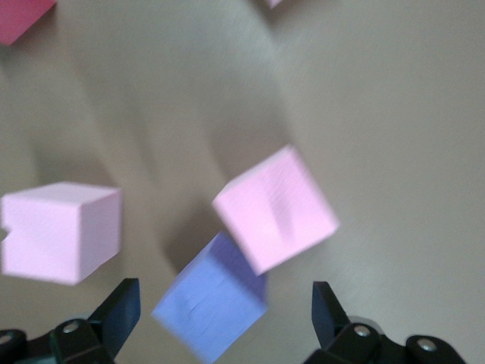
1. If the pink block located at [63, 225] slid into the purple block located at [214, 299], which way would the purple block located at [214, 299] get knocked from the camera's view, right or left?
Right
2. Which direction, right or left from the camera's perspective, does the pink block located at [63, 225] travel if someone pushes it directly away from the purple block located at [214, 299]?
Left
